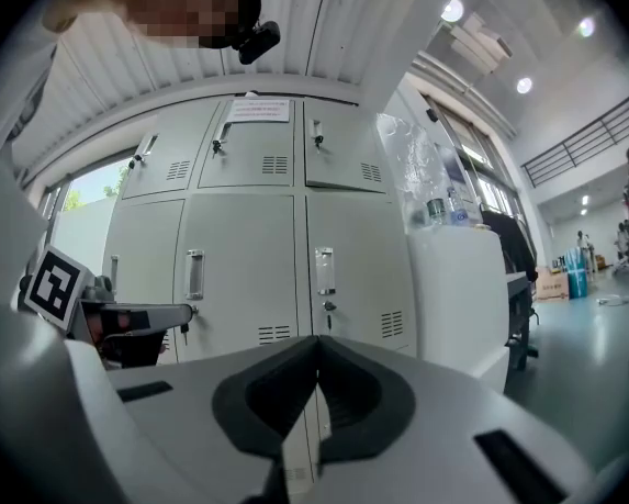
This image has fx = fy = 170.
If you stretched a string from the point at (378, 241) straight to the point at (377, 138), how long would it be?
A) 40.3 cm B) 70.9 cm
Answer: A) 40.3 cm
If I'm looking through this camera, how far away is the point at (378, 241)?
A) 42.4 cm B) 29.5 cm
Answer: A) 42.4 cm
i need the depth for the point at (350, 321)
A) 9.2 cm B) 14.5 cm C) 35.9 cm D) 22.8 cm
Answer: C) 35.9 cm
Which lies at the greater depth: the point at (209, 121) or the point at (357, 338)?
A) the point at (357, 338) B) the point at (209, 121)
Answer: B) the point at (209, 121)
